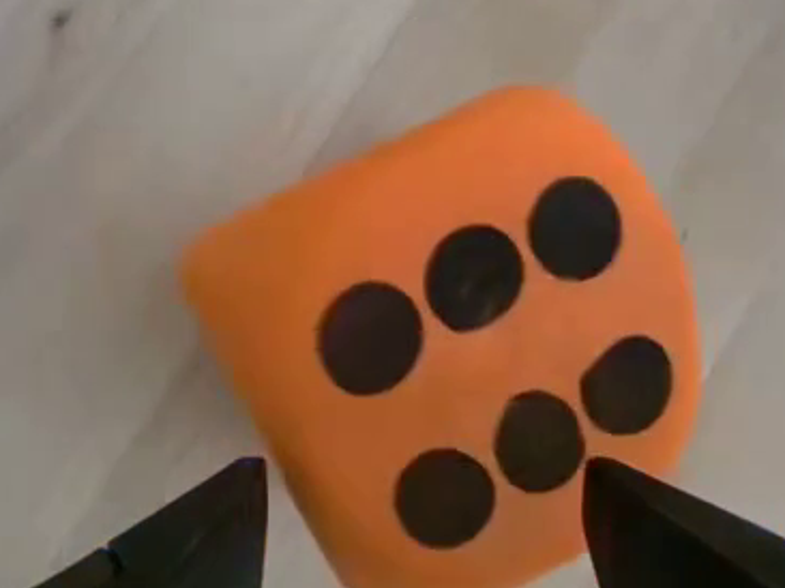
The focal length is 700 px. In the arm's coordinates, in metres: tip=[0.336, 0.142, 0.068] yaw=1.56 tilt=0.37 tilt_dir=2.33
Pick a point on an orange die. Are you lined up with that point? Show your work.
Orange die: at (453, 432)
Spot straight below the gripper: (430, 484)
Error right in the picture ≈ 0.004 m
Error up in the picture ≈ 0.008 m
Picture right, in the arm's axes = (cos(yaw), sin(yaw)) = (cos(1.56), sin(1.56)) = (0.011, 1.000)
Picture up, in the arm's axes = (-sin(yaw), cos(yaw)) = (-1.000, 0.011)
Move = error right * picture right + error up * picture up = 0.004 * (0.011, 1.000) + 0.008 * (-1.000, 0.011) = (-0.008, 0.004) m
New position = tip + move = (0.336, 0.142) + (-0.008, 0.004) = (0.328, 0.146) m
Distance to move = sqrt((-0.008)^2 + 0.004^2) = 0.009 m
Lined up (within 0.02 m)? 0.009 < 0.02, so yes
